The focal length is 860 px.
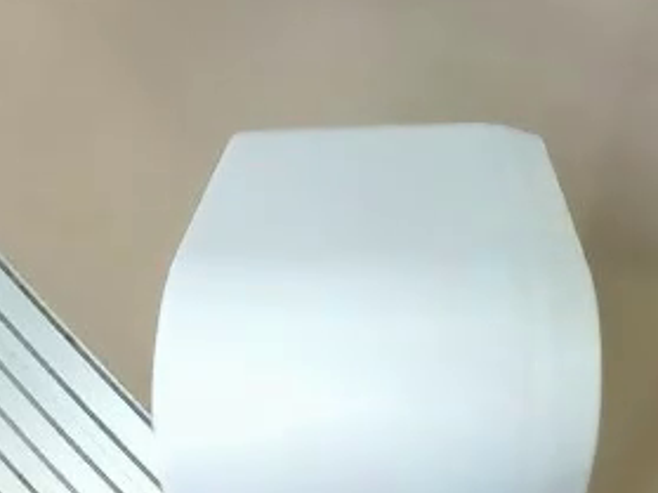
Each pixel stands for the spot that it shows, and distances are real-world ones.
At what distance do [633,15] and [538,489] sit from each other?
24.4 centimetres

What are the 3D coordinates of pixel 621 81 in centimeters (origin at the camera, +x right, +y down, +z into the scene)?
(10.4, -5.9, 29.1)

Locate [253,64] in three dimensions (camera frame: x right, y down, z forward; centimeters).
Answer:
(-3.0, -7.4, 34.3)

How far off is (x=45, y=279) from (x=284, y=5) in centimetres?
18.1

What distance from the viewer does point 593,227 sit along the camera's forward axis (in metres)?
0.306

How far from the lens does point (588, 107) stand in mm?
298

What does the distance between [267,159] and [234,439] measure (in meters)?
0.045

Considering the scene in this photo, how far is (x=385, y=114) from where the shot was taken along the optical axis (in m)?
0.327

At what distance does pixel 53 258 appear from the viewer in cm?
40.4

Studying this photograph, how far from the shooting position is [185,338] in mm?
86

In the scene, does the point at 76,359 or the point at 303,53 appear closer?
the point at 303,53

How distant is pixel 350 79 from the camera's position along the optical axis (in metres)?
0.330

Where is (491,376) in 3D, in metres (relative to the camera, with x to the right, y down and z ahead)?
(0.016, 0.012, 0.081)

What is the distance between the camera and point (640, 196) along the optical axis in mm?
298

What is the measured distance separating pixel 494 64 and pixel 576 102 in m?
0.033

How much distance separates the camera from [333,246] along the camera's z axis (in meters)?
0.092

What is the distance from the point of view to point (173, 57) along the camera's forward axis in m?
0.356

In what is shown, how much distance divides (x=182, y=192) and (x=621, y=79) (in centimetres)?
18.8

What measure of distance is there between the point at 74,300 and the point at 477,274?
346 mm
